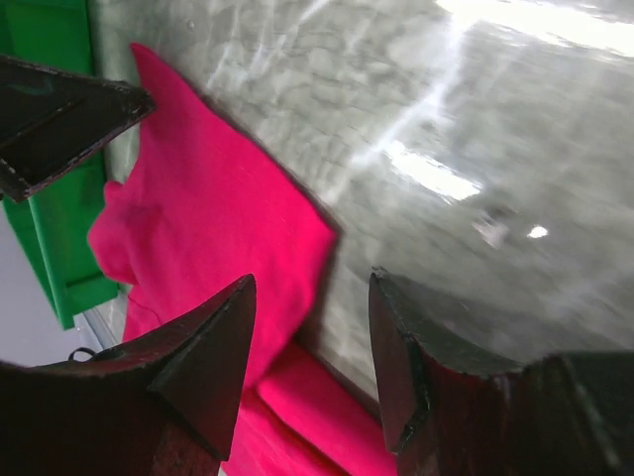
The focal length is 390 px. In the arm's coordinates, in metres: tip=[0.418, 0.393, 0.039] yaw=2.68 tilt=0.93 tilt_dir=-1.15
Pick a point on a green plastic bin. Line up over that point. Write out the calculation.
Green plastic bin: pixel (45, 32)
Spot straight below the gripper: (345, 270)
Error right in the image: about -0.249 m
Error up in the image: about 0.111 m
Image right, in the arm's axes = (cos(yaw), sin(yaw)) = (cos(2.68), sin(2.68)) = (-0.895, 0.445)
Image up, in the arm's axes = (-sin(yaw), cos(yaw)) = (-0.445, -0.895)
Move = error right * image right + error up * image up = -0.249 * (-0.895, 0.445) + 0.111 * (-0.445, -0.895) = (0.173, -0.210) m
New position = tip + move = (0.418, 0.393) + (0.173, -0.210) = (0.591, 0.183) m
Distance to move = sqrt(0.173^2 + (-0.210)^2) = 0.272 m
Lined up before the move (within 0.02 m)? 0.272 >= 0.02, so no
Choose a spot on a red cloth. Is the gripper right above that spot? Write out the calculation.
Red cloth: pixel (205, 213)
Spot straight below the gripper: (345, 270)
Error right in the image: about -0.105 m
Error up in the image: about 0.004 m
Image right, in the arm's axes = (cos(yaw), sin(yaw)) = (cos(2.68), sin(2.68)) = (-0.895, 0.445)
Image up, in the arm's axes = (-sin(yaw), cos(yaw)) = (-0.445, -0.895)
Move = error right * image right + error up * image up = -0.105 * (-0.895, 0.445) + 0.004 * (-0.445, -0.895) = (0.092, -0.050) m
New position = tip + move = (0.418, 0.393) + (0.092, -0.050) = (0.510, 0.343) m
Distance to move = sqrt(0.092^2 + (-0.050)^2) = 0.105 m
Lined up (within 0.02 m)? 0.105 >= 0.02, so no
